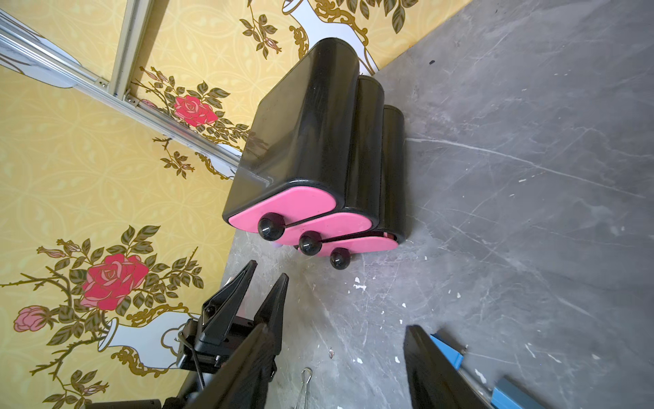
camera-nearest of the spot at x=383, y=14 and the spot at x=401, y=315:
The spot at x=401, y=315.
lens-to-spot at x=340, y=46 distance:
27.2 centimetres.
the spot at x=236, y=232 or the spot at x=589, y=222 farther away:
The spot at x=236, y=232.
nearer of the spot at x=581, y=56 and the spot at x=445, y=374:
The spot at x=445, y=374.
